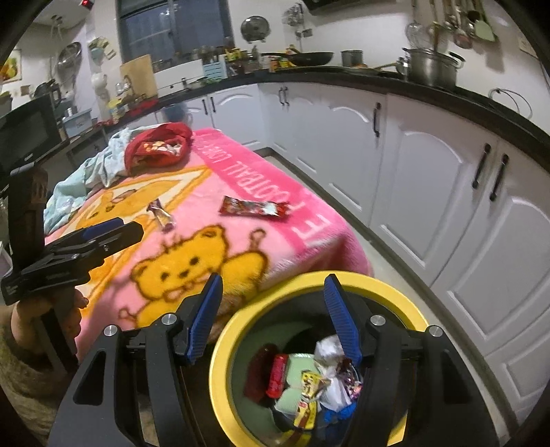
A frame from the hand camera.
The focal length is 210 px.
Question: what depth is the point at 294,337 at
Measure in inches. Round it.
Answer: 15

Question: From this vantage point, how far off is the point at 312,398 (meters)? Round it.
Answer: 0.27

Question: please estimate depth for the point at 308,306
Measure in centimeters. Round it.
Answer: 30

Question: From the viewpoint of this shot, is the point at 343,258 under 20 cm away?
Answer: no

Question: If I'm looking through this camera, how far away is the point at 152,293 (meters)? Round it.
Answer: 0.23

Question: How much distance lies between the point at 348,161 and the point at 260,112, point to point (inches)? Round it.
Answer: 40

